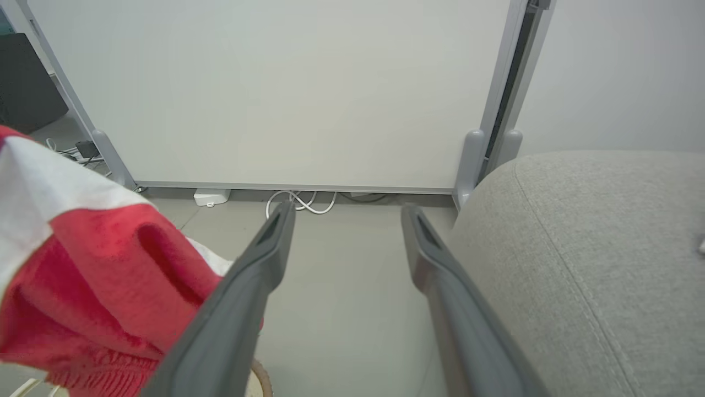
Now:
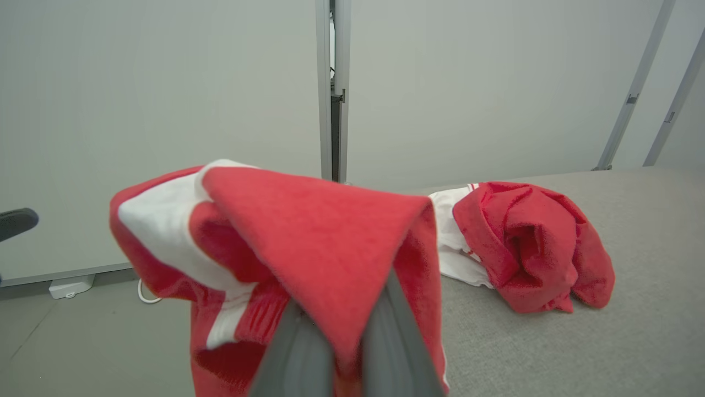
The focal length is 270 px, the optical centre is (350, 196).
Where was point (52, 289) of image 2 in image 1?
[196, 196]
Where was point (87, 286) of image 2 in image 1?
[224, 199]
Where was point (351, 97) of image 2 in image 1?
[559, 2]
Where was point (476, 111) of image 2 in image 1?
out of view
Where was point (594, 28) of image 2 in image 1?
out of view
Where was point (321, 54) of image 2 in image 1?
out of view
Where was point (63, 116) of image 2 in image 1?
[211, 17]
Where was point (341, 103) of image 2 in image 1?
[542, 12]
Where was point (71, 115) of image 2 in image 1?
[219, 16]
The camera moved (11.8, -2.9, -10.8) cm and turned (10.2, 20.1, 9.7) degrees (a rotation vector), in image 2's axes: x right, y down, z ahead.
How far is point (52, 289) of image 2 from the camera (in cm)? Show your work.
Same point in image 1: (196, 196)
Lens distortion: too large to triangulate
Depth by eye ~ 67.8 cm
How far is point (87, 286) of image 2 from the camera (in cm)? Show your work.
Same point in image 1: (224, 199)
Lens distortion: too large to triangulate
Depth by eye ~ 71.8 cm
